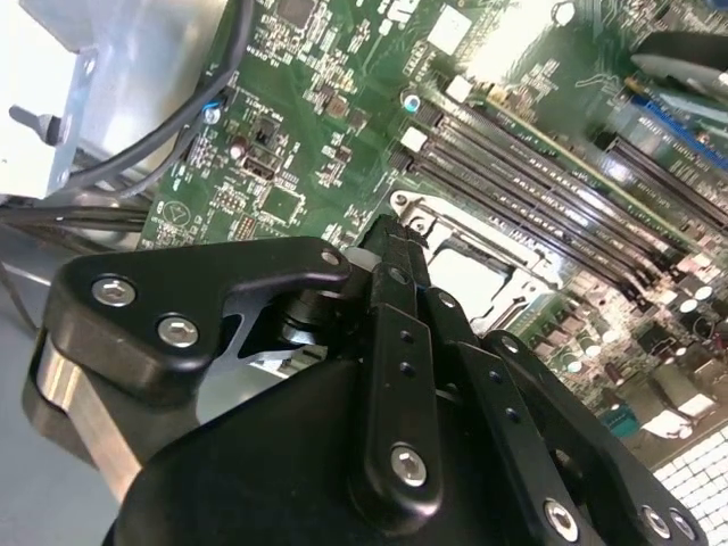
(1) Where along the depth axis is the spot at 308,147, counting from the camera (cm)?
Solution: Around 19.1 centimetres
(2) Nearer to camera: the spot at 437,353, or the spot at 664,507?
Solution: The spot at 664,507
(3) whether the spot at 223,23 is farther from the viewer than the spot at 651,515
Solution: Yep
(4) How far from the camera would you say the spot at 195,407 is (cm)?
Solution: Around 7.1 centimetres
